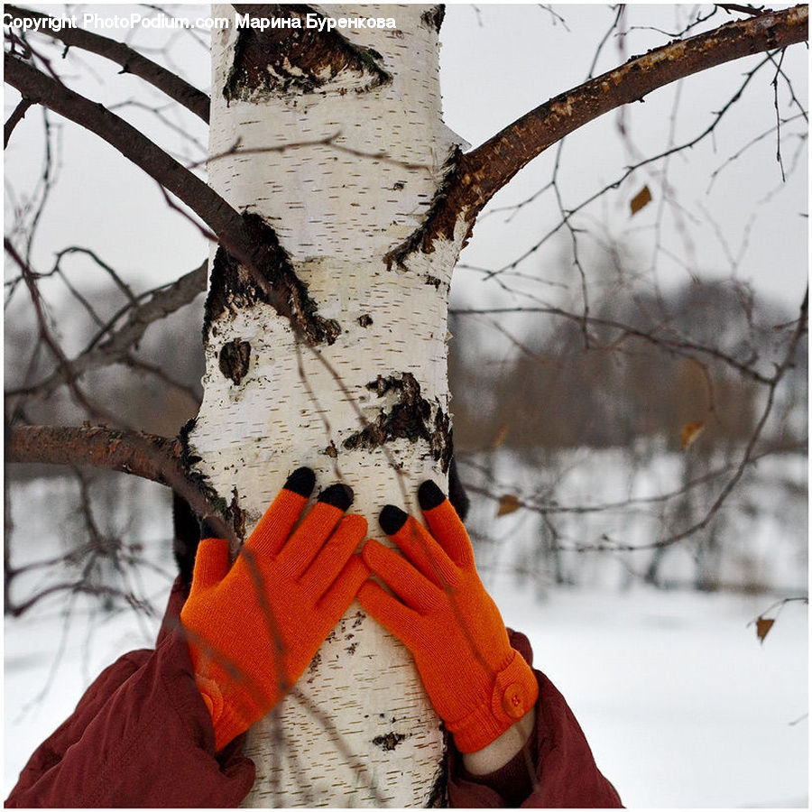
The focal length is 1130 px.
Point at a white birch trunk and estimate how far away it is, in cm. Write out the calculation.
Location: (309, 401)
Endpoints: (336, 5), (341, 801)
Apparent size = sqrt((341 - 336)^2 + (801 - 5)^2) = 796 px
Real size: about 60.8 cm
Distance = focal length * real size / apparent size = 1130 * 60.8 / 796 = 86.3 cm
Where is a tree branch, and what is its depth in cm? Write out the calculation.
Location: (596, 103)
Endpoints: (394, 254), (802, 5)
Apparent size = sqrt((802 - 394)^2 + (254 - 5)^2) = 478 px
Real size: about 37.4 cm
Distance = focal length * real size / apparent size = 1130 * 37.4 / 478 = 88.4 cm
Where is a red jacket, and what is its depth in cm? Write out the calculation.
Location: (186, 770)
Endpoints: (41, 743), (592, 761)
Apparent size = sqrt((592 - 41)^2 + (761 - 743)^2) = 551 px
Real size: about 41.9 cm
Distance = focal length * real size / apparent size = 1130 * 41.9 / 551 = 85.9 cm
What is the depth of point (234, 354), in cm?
87.9
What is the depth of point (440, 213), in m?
0.895
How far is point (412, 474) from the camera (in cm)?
87.5
